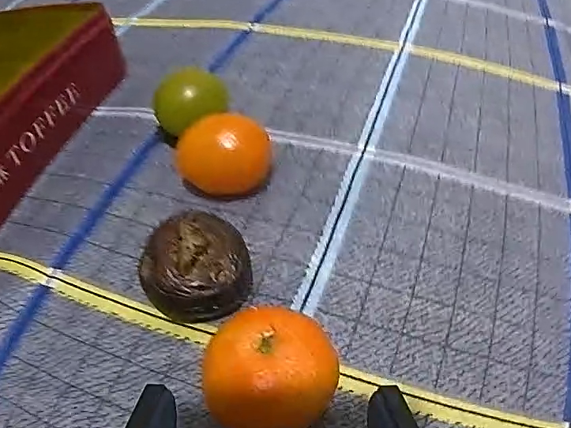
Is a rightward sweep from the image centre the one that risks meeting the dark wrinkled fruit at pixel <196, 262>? no
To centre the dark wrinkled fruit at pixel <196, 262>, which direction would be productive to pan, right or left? left
